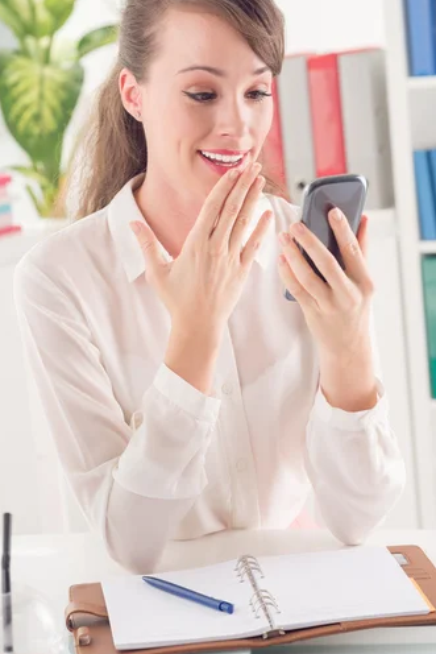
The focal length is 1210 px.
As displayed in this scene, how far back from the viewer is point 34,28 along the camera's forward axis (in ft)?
9.60

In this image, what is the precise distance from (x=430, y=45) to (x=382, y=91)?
19 centimetres

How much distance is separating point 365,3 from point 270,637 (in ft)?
7.24

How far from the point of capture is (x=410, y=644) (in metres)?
1.14

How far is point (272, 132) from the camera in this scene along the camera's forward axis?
2796 mm

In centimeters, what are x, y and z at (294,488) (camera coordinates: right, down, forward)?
(10, 22, 165)

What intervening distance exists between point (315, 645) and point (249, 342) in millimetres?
570

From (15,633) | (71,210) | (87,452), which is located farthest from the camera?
(71,210)

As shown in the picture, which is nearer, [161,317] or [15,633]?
[15,633]

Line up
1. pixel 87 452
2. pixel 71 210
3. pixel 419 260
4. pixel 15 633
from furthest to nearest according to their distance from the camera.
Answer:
pixel 419 260 > pixel 71 210 > pixel 87 452 > pixel 15 633

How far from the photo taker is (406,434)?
2.80 m

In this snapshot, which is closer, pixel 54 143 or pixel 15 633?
pixel 15 633

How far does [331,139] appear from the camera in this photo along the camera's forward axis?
2.75 meters

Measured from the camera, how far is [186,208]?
1.67 m

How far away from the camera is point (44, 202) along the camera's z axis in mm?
3085

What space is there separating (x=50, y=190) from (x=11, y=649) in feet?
6.97

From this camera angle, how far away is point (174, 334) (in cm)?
143

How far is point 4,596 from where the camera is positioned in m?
0.96

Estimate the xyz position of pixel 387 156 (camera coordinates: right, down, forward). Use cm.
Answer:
(39, -39, 278)

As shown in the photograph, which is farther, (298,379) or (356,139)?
(356,139)

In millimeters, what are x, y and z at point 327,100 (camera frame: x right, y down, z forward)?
(246, -508, 2733)

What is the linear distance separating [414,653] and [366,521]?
0.34 meters

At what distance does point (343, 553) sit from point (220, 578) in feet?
0.48
